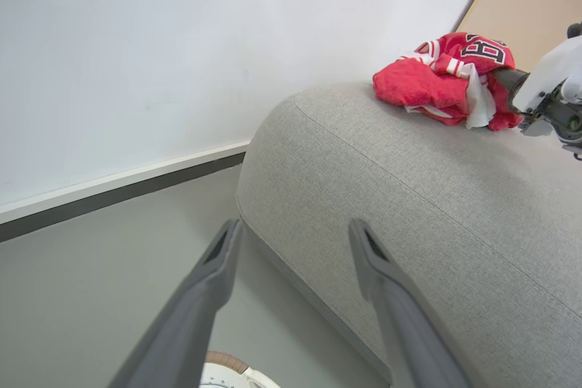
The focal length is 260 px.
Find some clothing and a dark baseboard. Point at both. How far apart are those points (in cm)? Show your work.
Clothing: pixel (438, 81), depth ≈ 34.7 cm
Dark baseboard: pixel (7, 230), depth ≈ 41.8 cm
Offset across the image ≈ 70.4 cm
Depth offset = 41.8 − 34.7 = 7.1 cm
Straight-line distance = √(offset across the image² + depth offset²) = √(70.4² + 7.1²) = 70.8 cm
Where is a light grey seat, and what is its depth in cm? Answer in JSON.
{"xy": [476, 200], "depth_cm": 29.2}
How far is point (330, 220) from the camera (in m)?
0.34
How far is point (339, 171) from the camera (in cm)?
33.0
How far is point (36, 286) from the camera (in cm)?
39.4
